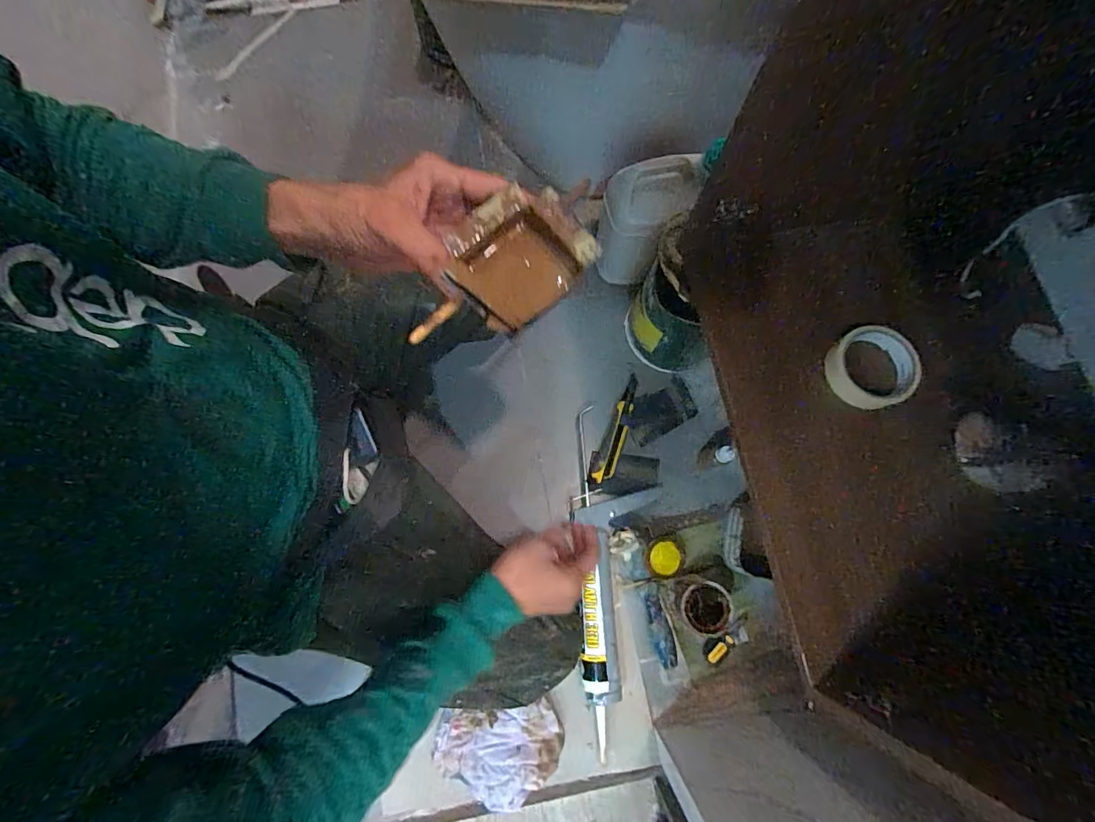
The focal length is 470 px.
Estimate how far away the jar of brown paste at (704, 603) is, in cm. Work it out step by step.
Edge pixels: (676, 607), (733, 607)
Physical size parallel to the image plane ≈ 8.3 cm
Size in pixels = 733 − 676 = 57 px
Depth = focal length × physical size ÷ size in pixels = 470 × 8.3 ÷ 57 = 68.4 cm
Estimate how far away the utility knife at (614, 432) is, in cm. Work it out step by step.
Edge pixels: (632, 373), (595, 491)
Physical size parallel to the image plane ≈ 20.3 cm
Size in pixels = √((632 − 595)² + (491 − 373)²) = 124 px
Depth = focal length × physical size ÷ size in pixels = 470 × 20.3 ÷ 124 = 76.9 cm
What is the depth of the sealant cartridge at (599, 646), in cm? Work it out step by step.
Edge pixels: (601, 529), (605, 763)
Physical size parallel to the image plane ≈ 34.2 cm
Size in pixels = √((605 − 601)² + (763 − 529)²) = 234 px
Depth = focal length × physical size ÷ size in pixels = 470 × 34.2 ÷ 234 = 68.7 cm
